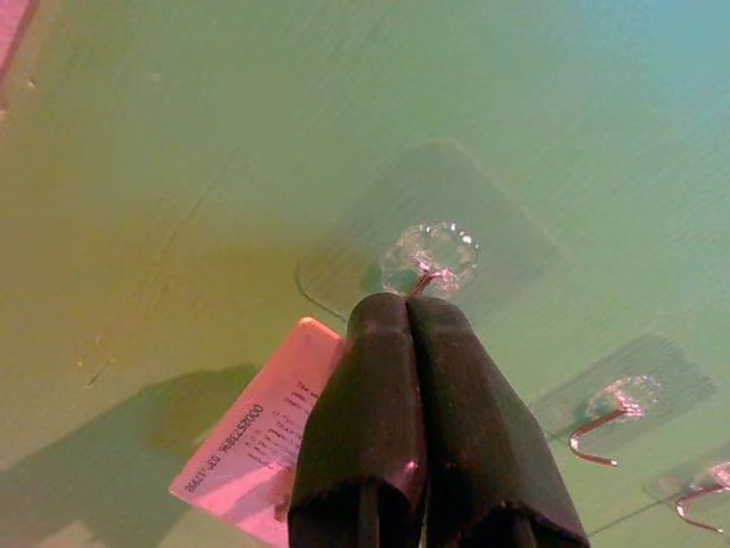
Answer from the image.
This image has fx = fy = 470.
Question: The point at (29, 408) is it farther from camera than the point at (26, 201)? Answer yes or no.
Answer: Yes.

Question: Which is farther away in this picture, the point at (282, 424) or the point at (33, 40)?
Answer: The point at (282, 424) is further.

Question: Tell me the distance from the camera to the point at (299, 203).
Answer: 11.4 centimetres or so.

